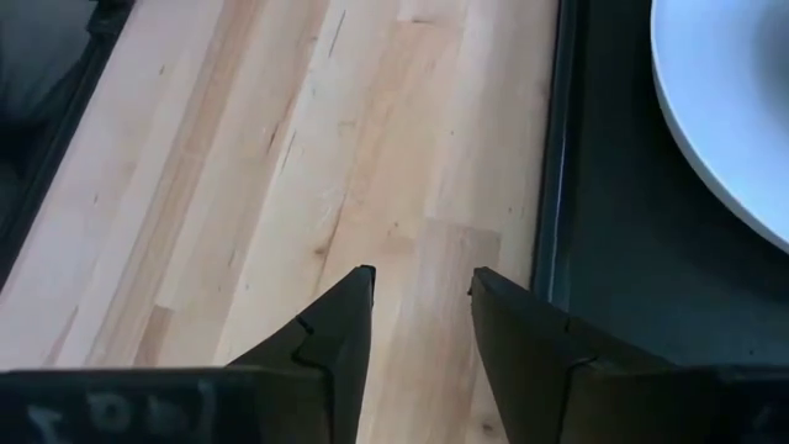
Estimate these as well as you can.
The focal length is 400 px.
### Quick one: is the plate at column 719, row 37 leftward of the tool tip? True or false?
False.

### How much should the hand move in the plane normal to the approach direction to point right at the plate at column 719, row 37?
172mm right; 74mm up.

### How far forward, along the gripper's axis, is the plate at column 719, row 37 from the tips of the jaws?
About 147mm.

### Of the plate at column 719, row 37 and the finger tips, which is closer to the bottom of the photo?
The finger tips.

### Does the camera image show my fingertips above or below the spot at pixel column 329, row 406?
Above.

